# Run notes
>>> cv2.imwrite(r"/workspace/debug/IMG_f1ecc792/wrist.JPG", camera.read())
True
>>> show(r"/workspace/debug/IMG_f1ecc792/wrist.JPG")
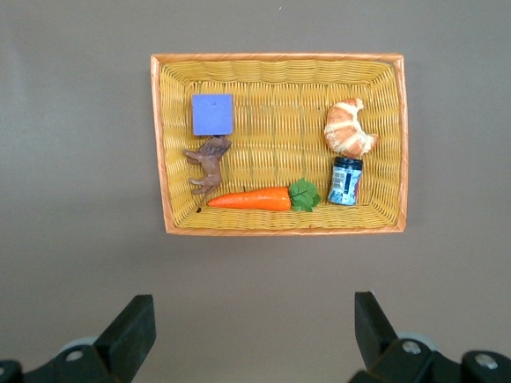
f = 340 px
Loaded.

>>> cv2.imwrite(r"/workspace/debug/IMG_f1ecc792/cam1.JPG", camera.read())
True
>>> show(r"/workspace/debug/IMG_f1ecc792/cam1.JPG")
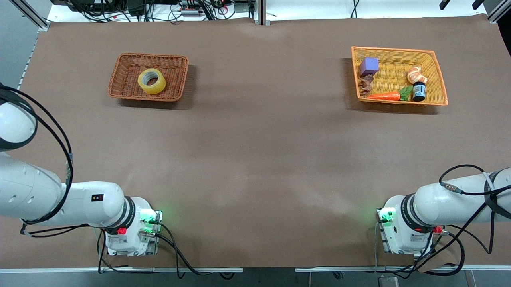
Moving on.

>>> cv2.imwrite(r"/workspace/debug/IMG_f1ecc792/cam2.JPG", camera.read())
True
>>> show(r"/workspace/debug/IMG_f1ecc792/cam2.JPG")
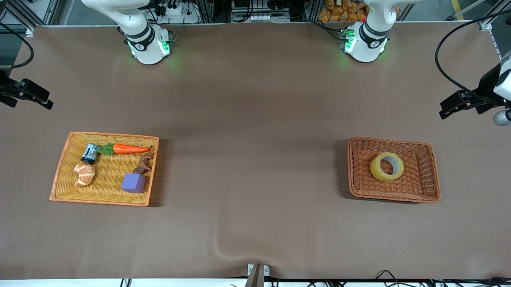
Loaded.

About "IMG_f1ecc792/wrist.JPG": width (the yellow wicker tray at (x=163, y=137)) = 0.40 meters
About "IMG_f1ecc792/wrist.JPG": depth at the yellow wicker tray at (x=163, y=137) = 0.53 meters
